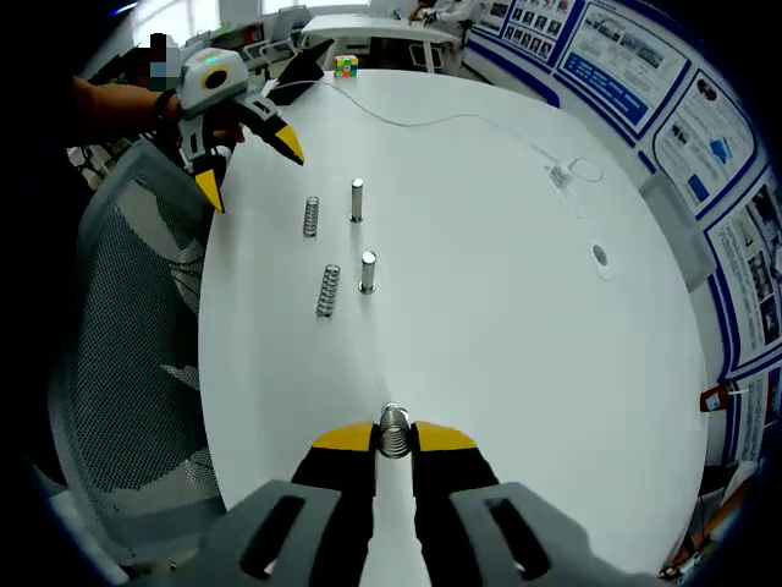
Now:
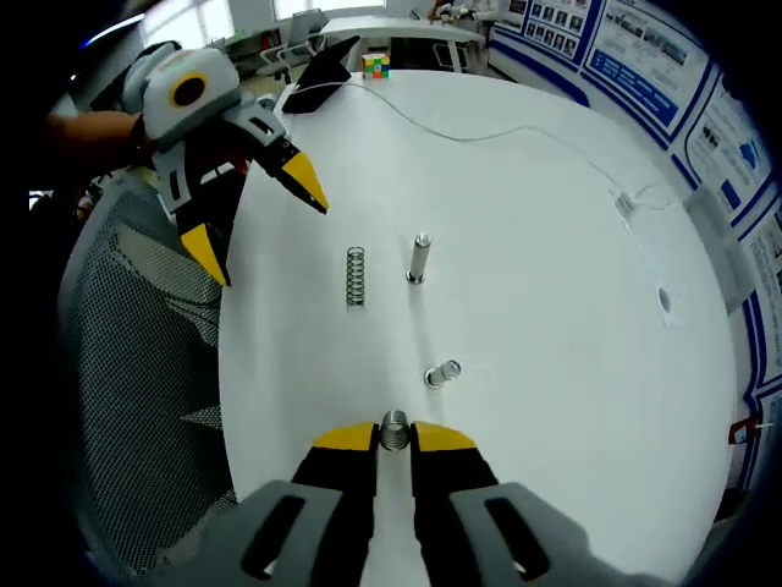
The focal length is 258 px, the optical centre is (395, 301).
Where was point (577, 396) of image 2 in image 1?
[498, 312]
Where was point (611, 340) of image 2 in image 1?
[533, 273]
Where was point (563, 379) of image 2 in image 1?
[483, 296]
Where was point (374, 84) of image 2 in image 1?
[342, 83]
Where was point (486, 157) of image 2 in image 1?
[426, 138]
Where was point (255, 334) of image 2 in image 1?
[235, 260]
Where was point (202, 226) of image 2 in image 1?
[210, 171]
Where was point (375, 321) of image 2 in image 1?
[325, 246]
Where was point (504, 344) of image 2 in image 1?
[425, 264]
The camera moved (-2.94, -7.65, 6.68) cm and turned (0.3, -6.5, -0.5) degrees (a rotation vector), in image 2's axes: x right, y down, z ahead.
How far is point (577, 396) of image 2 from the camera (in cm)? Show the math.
Match in image 1: (498, 312)
Lens distortion: too large to triangulate
Depth: about 19.0 cm
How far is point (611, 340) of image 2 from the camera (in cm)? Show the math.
Match in image 1: (533, 273)
Lens distortion: too large to triangulate
Depth: about 21.1 cm
